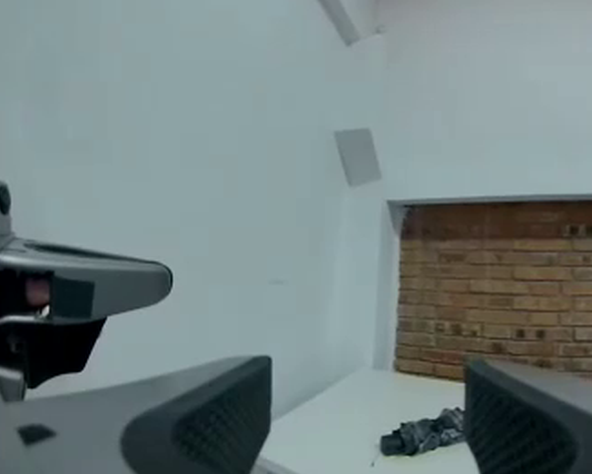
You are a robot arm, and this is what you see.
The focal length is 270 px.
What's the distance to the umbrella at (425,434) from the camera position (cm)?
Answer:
I'd estimate 42.0cm.
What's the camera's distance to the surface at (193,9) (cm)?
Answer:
I'd say 50.4cm.
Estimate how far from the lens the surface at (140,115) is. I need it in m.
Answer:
Its depth is about 0.458m.
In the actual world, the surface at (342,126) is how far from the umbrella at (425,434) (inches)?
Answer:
Approximately 39.4in.
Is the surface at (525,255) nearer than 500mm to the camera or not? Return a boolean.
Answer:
false
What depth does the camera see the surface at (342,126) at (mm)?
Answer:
Its depth is about 998mm.
